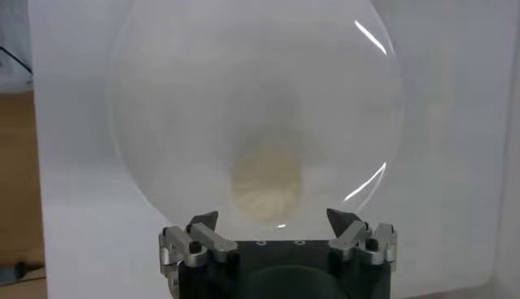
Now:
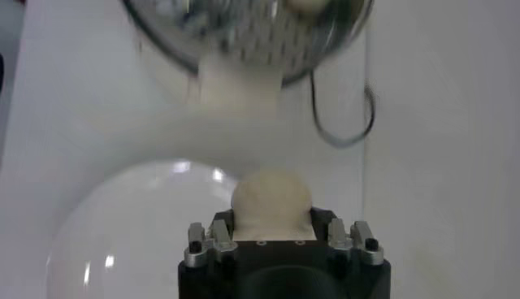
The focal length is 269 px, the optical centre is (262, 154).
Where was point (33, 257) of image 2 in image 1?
[89, 91]
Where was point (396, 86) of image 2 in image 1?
out of view
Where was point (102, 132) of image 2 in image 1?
out of view
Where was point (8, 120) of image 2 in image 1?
out of view
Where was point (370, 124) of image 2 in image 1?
out of view
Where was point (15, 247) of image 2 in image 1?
[64, 76]
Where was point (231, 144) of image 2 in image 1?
out of view
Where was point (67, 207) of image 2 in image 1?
[121, 24]
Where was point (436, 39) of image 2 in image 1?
out of view
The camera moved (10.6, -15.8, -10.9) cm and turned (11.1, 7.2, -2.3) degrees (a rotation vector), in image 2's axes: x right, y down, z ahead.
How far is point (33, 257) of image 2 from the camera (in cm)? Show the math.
Same point in image 1: (89, 91)
Lens distortion: small
Without the rotation = (89, 91) rotated by (-11.1, -7.2, 2.3) degrees = (45, 133)
Parallax in y = 133 - 257 = -124 px
Pixels from centre = 133 - 154 = -21 px
Depth = (focal length * move down - pixels from centre * move ahead) / parallax = (269 * (-15.8) - (-21) * (-10.9)) / (-124) = (-4250.2 - 228.9) / (-124) = -4479.1 / (-124) = 36.1 cm
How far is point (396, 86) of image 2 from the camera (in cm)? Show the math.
Same point in image 1: out of view, so can't triangulate
Estimated depth ≈ 59.6 cm
